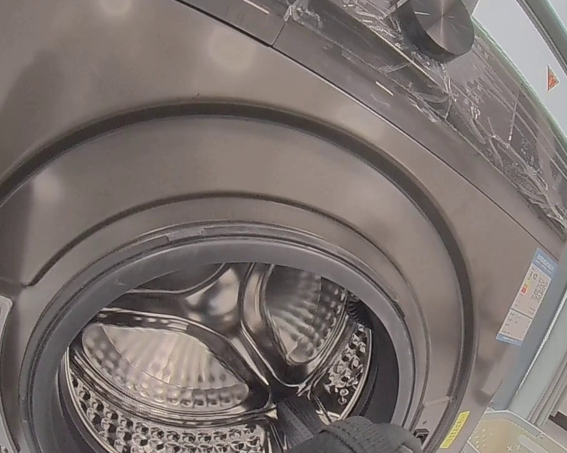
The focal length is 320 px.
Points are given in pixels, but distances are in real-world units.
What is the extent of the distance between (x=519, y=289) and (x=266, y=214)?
269 mm

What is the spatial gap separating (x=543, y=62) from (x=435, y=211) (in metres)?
1.623

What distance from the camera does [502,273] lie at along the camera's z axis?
25.6 centimetres

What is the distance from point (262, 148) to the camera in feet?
0.640

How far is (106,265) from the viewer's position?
0.585ft

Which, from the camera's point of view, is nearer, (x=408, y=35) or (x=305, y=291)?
(x=408, y=35)

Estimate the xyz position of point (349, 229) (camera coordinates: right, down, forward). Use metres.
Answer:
(0.045, 0.002, 0.222)

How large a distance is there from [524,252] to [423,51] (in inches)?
8.51

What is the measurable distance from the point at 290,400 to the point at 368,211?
0.452m

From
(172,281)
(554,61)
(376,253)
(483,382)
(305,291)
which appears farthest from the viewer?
(554,61)

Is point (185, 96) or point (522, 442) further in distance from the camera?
point (522, 442)

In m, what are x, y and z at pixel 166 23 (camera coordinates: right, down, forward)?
(-0.065, -0.106, 0.160)

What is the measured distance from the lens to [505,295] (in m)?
0.263

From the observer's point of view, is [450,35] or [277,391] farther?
[277,391]

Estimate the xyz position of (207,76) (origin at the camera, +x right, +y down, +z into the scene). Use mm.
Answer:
(-43, -80, 171)

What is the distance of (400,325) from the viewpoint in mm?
235

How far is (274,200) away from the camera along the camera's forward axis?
20.5 centimetres

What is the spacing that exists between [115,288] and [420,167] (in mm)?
207

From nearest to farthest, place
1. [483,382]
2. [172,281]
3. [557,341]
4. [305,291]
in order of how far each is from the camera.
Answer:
[483,382]
[172,281]
[305,291]
[557,341]

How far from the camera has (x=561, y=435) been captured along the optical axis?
1.285 meters

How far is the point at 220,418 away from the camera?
513 millimetres

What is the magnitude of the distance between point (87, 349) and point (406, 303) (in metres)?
0.486

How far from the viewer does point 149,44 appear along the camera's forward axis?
0.527ft
